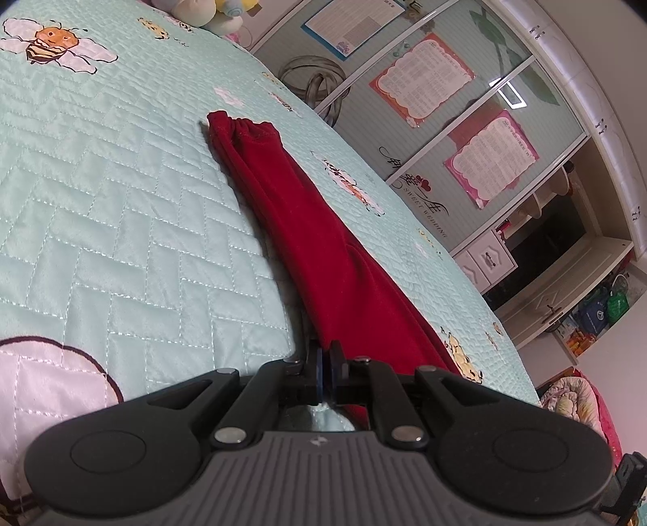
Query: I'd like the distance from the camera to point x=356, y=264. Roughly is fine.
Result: About 22 centimetres
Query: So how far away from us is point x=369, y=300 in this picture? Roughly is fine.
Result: About 20 centimetres
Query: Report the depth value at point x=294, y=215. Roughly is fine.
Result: About 21 centimetres
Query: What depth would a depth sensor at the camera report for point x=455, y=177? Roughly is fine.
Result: About 185 centimetres
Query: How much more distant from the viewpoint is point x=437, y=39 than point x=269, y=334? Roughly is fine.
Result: About 134 centimetres
